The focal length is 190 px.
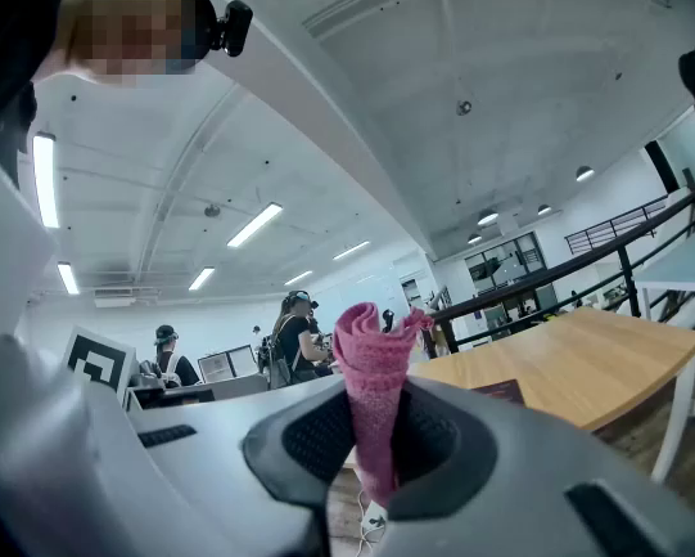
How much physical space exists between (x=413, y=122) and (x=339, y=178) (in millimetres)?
1647

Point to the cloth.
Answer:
(375, 341)

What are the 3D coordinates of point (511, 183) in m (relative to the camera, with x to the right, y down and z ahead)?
(4.546, -2.727, 3.918)

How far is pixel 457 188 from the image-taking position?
13.260 feet

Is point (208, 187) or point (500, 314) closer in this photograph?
point (208, 187)

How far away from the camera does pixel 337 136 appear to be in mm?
998

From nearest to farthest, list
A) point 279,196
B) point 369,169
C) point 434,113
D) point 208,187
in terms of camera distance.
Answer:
1. point 369,169
2. point 434,113
3. point 208,187
4. point 279,196

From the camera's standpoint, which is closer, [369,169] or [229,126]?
[369,169]

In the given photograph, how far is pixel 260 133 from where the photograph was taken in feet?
6.926

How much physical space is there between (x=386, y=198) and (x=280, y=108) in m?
1.345

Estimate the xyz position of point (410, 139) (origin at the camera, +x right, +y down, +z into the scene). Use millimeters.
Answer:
(950, -2244, 2585)

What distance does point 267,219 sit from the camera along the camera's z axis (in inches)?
102.70

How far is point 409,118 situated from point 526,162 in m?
3.764

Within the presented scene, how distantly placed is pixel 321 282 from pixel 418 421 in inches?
261.35

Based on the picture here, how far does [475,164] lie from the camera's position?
10.664 feet

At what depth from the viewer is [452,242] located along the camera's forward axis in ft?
19.210

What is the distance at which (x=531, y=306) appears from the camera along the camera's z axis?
520.8cm

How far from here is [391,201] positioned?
194.8 centimetres
